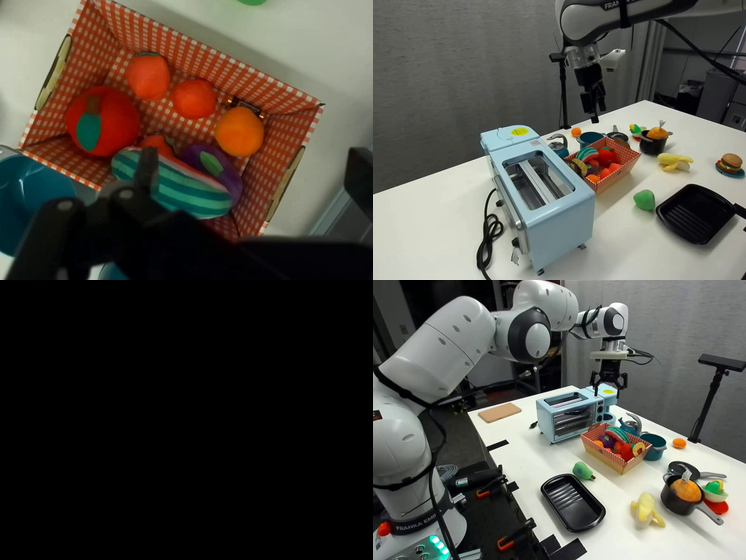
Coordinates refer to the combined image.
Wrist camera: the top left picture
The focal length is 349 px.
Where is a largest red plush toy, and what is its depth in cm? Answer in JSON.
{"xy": [118, 120], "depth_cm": 37.2}
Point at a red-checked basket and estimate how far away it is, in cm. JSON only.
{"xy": [182, 44], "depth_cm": 35.8}
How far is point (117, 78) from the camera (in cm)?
44.1
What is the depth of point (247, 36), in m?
0.45
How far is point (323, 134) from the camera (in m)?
0.45
